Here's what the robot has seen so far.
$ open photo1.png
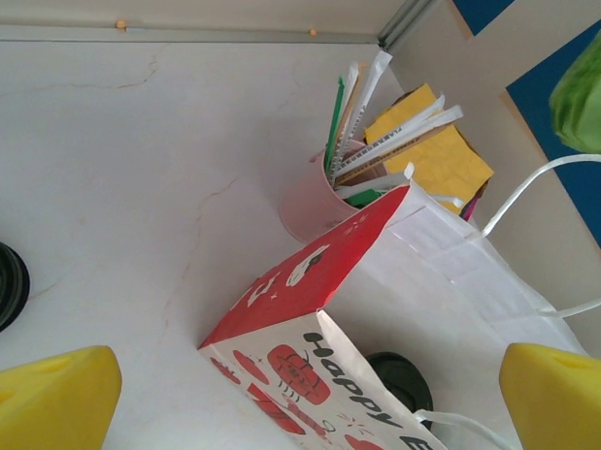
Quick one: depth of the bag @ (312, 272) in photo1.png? 23.6 centimetres
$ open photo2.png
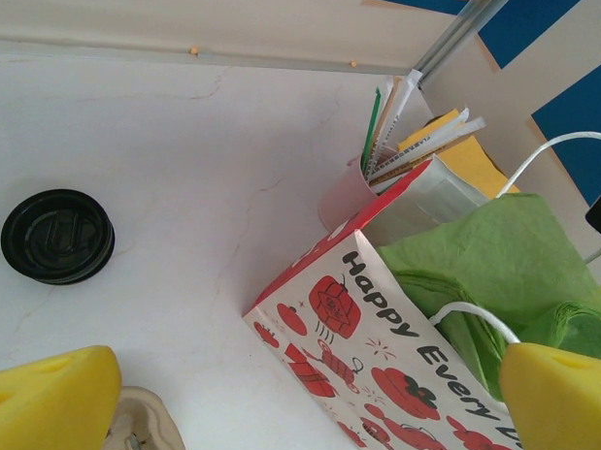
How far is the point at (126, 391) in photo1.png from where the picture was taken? 34.9 centimetres
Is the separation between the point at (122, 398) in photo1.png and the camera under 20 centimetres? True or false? false
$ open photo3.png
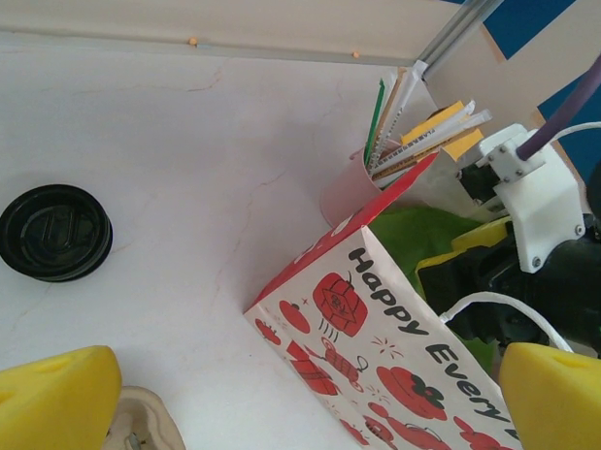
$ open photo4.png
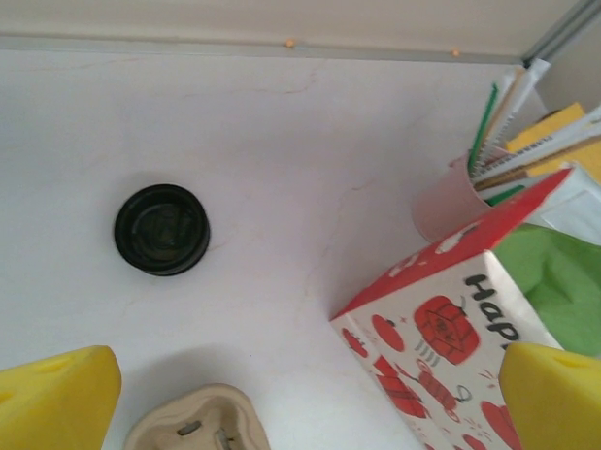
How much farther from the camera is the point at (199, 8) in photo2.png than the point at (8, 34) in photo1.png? 12.9 centimetres
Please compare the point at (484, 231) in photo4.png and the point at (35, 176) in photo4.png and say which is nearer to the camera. the point at (484, 231) in photo4.png
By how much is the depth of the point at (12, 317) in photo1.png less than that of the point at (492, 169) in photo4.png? 16.1 centimetres
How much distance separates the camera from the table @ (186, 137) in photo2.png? 51.9 centimetres
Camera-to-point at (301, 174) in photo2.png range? 57.8 centimetres
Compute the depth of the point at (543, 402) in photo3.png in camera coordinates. 7.8 centimetres
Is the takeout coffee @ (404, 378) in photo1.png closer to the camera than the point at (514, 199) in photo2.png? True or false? false
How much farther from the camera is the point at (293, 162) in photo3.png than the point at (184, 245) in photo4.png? 18.5 centimetres
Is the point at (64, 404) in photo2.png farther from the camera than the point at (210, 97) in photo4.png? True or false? false
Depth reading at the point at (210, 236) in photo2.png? 47.2 centimetres
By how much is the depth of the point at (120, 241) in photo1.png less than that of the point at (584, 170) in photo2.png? 26.1 centimetres
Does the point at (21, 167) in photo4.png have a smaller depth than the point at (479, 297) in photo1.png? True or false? false
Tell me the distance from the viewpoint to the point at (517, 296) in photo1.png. 26.4 centimetres
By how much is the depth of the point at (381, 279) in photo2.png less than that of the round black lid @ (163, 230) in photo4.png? 15.4 centimetres
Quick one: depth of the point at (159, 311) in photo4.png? 38.5 centimetres
